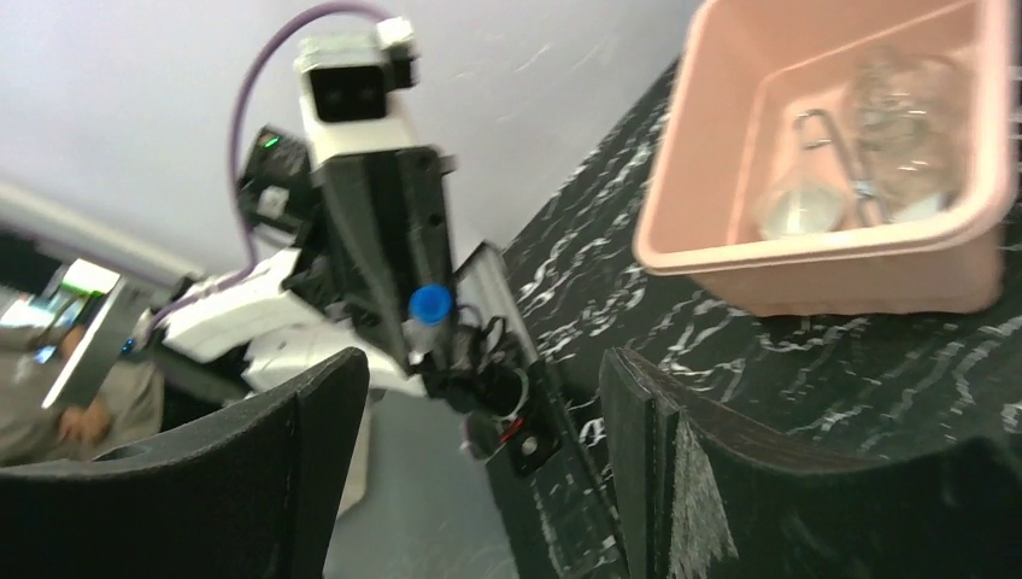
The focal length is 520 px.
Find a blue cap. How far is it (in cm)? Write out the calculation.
Pixel: (430, 302)
Edge pixels: (416, 318), (446, 288)
Apparent span = √((446 - 416)² + (318 - 288)²) = 42 px
Actual span ≈ 1.5 cm
Distance from the camera = focal length × actual span / apparent span = 520 × 1.5 / 42 = 18.6 cm
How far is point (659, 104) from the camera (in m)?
0.703
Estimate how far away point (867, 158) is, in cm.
41.8
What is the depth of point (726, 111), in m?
0.479
